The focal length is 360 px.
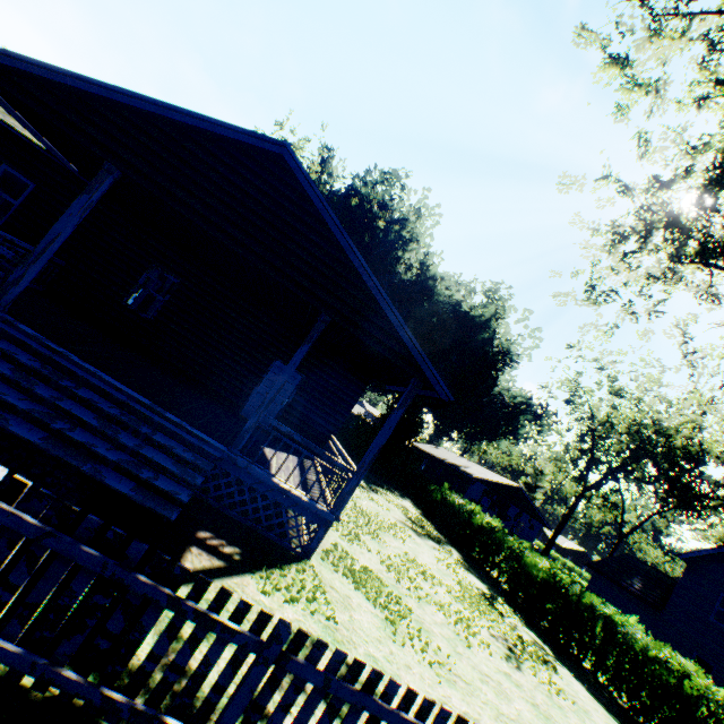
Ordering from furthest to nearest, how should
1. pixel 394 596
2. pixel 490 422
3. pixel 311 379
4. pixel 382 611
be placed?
pixel 490 422 → pixel 311 379 → pixel 394 596 → pixel 382 611

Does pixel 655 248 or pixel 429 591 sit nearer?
pixel 429 591

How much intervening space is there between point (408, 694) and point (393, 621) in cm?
465

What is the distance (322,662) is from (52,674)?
135 inches

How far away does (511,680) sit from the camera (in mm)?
8297

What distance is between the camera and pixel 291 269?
7.61 metres

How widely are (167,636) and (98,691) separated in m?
0.56

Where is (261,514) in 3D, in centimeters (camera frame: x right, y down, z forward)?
(-206, 313, 744)

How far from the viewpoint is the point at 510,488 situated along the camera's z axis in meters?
40.8

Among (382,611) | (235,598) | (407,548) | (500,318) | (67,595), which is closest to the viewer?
(67,595)

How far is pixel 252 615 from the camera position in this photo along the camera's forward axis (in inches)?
196

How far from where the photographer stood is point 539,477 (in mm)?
66938

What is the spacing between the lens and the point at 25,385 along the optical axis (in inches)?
227

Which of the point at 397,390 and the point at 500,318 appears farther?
the point at 500,318

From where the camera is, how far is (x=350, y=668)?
3.13 m

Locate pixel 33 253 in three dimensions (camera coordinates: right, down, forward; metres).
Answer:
(-6.07, -2.00, 6.69)

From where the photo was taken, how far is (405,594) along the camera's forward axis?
916cm

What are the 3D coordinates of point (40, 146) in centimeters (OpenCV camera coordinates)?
(-889, -595, 1000)

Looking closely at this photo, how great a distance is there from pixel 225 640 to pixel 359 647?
12.7ft

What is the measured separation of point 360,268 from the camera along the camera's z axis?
737 centimetres

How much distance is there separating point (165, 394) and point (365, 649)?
679cm

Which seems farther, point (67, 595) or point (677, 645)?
point (677, 645)

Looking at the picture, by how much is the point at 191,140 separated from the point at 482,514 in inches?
885
